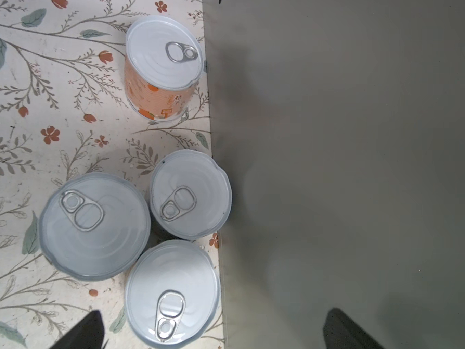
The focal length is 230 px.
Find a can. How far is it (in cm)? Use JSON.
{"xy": [164, 61], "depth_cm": 22.1}
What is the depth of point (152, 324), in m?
0.170
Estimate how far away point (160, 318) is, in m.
0.171
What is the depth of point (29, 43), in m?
0.238
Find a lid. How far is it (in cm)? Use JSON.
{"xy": [94, 224], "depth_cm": 17.2}
